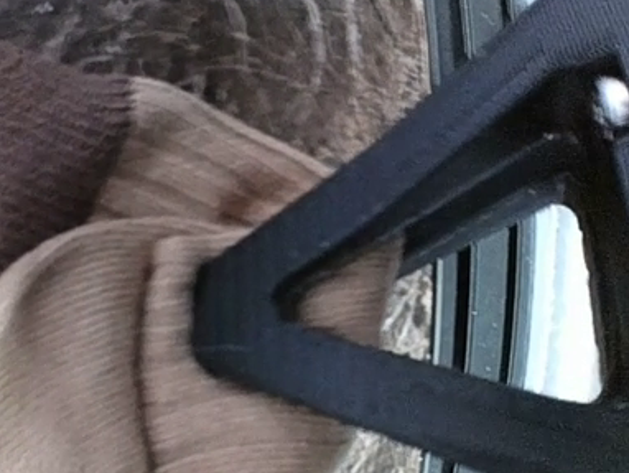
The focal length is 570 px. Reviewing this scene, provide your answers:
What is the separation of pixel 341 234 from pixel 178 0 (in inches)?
1.97

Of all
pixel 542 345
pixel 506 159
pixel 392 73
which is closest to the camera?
pixel 506 159

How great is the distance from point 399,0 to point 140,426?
0.108 meters

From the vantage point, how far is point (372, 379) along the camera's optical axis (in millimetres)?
64

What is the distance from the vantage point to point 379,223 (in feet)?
0.228

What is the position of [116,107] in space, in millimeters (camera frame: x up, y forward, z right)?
(20, 81, -30)

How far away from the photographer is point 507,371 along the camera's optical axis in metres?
0.180

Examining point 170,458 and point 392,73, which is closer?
point 170,458

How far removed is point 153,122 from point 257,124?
21mm

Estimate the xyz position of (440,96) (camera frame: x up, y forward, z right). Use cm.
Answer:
(1.6, 6.5, 1.5)

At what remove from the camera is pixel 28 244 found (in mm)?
73

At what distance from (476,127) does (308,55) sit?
5.5cm

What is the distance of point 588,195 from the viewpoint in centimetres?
6.7

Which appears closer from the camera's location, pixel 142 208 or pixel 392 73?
pixel 142 208

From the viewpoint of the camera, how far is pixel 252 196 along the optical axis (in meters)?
0.097

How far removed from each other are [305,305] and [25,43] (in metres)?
0.055

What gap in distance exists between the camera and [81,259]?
0.246 feet

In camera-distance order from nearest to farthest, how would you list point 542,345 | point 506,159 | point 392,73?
point 506,159
point 392,73
point 542,345

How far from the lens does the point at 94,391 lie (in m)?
0.074

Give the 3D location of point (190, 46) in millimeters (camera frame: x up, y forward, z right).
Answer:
(32, 90, -20)

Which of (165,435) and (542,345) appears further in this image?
(542,345)

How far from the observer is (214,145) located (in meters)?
0.092
